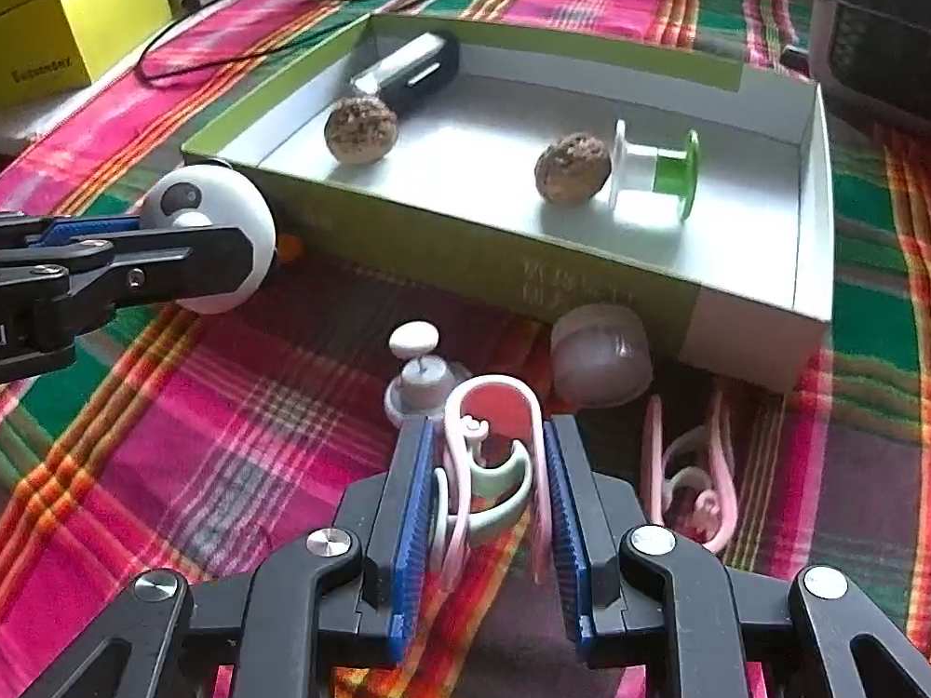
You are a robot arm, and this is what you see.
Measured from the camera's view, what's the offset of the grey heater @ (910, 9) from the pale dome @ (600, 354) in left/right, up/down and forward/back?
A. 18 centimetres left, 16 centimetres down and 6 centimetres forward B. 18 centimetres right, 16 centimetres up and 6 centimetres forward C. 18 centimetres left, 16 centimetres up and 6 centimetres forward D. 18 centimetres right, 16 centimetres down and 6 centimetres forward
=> B.
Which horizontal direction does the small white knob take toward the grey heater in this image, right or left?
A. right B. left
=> A.
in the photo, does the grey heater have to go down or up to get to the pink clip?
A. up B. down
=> B.
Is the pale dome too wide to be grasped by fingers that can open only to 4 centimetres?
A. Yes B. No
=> B.
